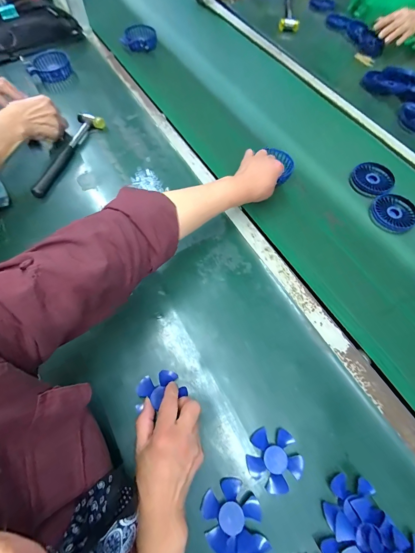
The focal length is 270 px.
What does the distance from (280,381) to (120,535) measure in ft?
0.837

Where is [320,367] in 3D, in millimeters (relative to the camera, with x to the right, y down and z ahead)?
(168, 135, 394)

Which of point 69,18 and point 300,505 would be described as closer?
point 300,505

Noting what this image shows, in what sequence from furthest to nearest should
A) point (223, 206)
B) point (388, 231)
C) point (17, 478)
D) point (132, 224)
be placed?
1. point (388, 231)
2. point (223, 206)
3. point (132, 224)
4. point (17, 478)

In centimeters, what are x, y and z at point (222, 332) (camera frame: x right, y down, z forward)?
(2.5, 9.1, 42.9)

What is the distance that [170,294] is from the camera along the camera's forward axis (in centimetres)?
45.1

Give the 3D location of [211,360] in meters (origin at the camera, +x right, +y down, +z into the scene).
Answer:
(0.007, 0.130, 0.410)

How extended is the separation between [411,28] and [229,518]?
1183 millimetres

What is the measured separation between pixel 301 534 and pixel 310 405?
149 mm

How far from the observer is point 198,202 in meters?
0.403

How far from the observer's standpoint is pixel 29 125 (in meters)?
0.511

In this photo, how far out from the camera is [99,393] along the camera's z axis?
382mm

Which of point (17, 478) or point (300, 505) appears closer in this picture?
point (17, 478)

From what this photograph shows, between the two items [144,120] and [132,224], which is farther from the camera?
[144,120]

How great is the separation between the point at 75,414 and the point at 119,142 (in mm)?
566

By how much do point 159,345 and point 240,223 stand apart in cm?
26.9

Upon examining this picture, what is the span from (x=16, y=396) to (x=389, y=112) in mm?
933

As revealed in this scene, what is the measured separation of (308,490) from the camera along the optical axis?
346 mm

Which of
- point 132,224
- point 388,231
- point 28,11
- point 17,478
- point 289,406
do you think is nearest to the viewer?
point 17,478

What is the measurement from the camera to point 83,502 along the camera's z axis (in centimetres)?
24.1

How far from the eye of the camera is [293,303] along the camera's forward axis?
0.444 m

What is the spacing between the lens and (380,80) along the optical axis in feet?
2.325

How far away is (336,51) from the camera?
0.807 m
